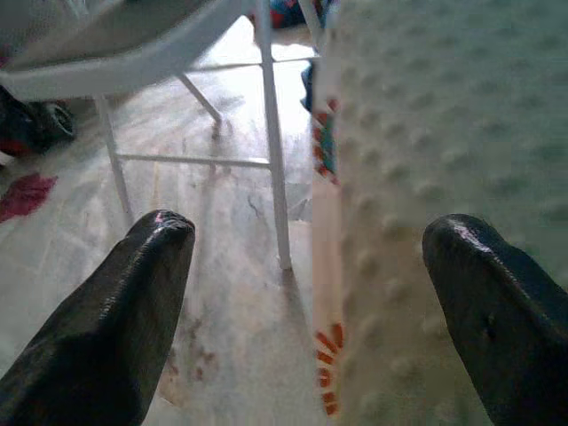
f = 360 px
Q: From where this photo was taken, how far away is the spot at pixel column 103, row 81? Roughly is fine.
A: 44 centimetres
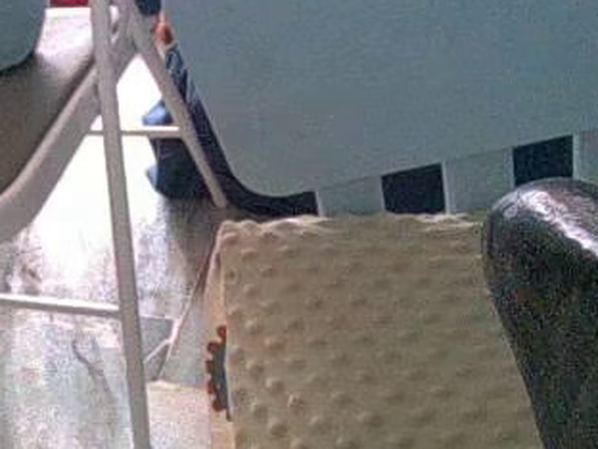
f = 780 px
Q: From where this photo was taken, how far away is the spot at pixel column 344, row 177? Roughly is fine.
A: 56 centimetres
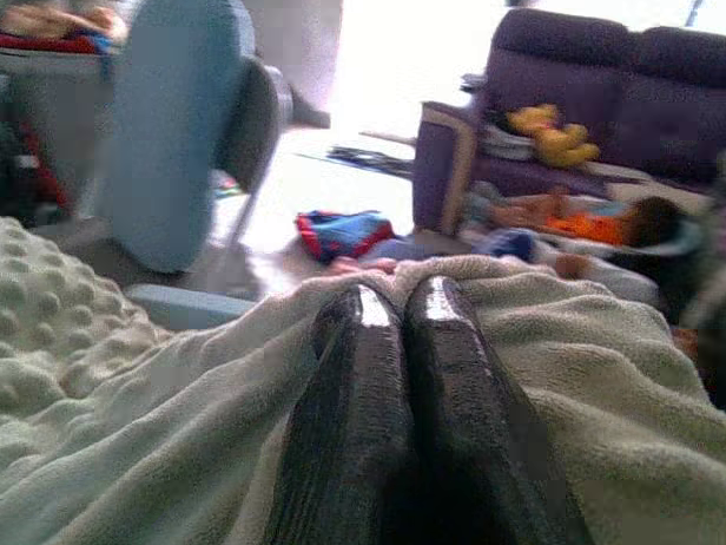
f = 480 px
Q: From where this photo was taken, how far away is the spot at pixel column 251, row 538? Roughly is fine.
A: 8 centimetres
